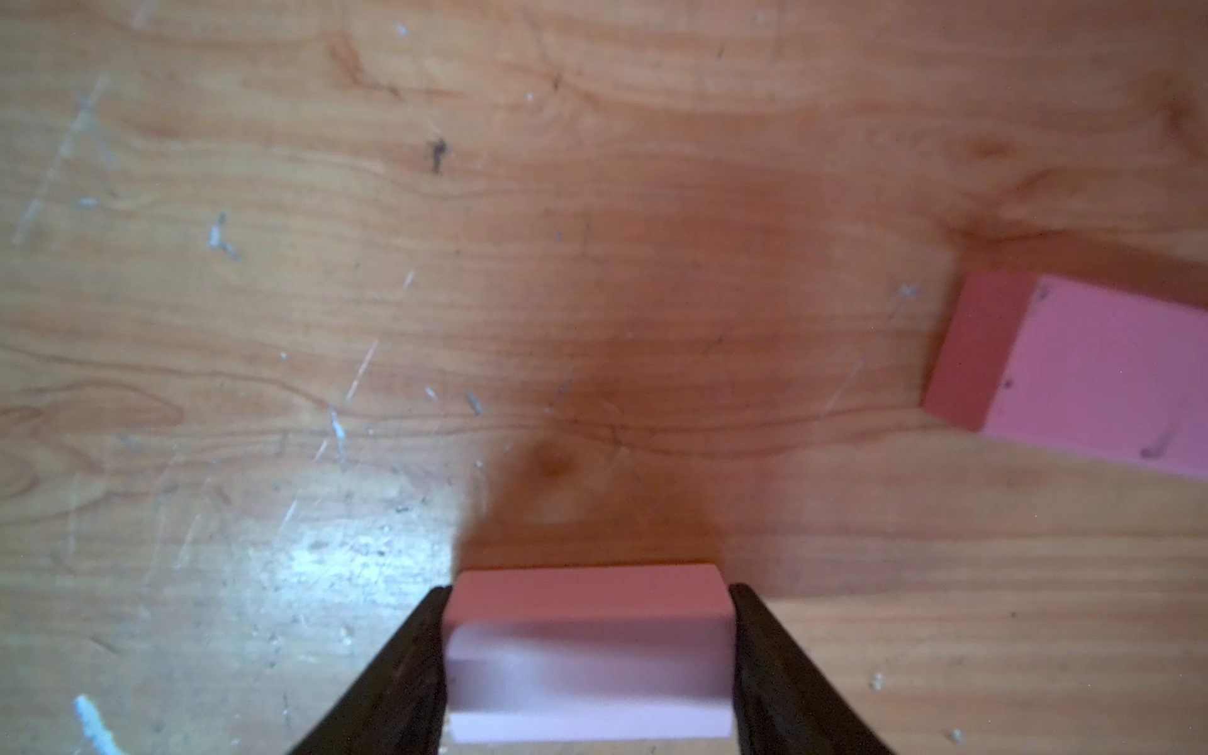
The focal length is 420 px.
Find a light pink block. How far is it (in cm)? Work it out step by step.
Pixel: (581, 654)
Opposite edges: (445, 657), (734, 650)
Apparent size = √((734 − 445)² + (657 − 650)²) = 289 px
Real size ≈ 5.6 cm
Distance from the camera = focal length × real size ÷ apparent size = 420 × 5.6 ÷ 289 = 8.1 cm
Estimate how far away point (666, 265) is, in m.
0.089
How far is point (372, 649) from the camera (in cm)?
10.5
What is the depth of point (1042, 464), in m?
0.099
